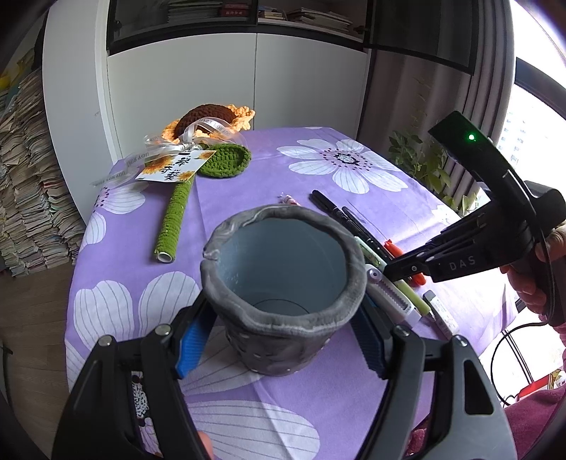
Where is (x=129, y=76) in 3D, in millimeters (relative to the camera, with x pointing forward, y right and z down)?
(424, -499, -497)

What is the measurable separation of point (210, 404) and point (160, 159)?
0.344 metres

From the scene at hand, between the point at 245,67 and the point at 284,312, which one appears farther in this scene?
the point at 245,67

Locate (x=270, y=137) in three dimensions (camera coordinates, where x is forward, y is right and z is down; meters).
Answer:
(0.466, -0.033, -0.217)

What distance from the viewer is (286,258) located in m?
0.128

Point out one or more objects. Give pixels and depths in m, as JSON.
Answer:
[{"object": "grey pen cup", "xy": [283, 269], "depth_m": 0.134}, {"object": "purple flowered tablecloth", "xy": [318, 407], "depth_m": 0.115}, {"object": "crocheted sunflower", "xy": [209, 120], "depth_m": 0.294}]

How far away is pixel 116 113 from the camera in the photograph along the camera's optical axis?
482mm

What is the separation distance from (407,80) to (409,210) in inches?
30.09

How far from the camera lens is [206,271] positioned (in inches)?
3.25

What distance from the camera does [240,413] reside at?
108 mm

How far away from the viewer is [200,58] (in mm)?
500

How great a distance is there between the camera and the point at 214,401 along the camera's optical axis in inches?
4.40

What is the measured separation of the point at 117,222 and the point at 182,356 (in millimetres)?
260

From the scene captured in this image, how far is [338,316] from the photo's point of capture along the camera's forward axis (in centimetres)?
7.3

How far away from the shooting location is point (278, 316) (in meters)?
0.070

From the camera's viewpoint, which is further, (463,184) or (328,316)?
(463,184)

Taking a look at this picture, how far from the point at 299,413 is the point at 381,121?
3.605ft

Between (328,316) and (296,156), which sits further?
(296,156)
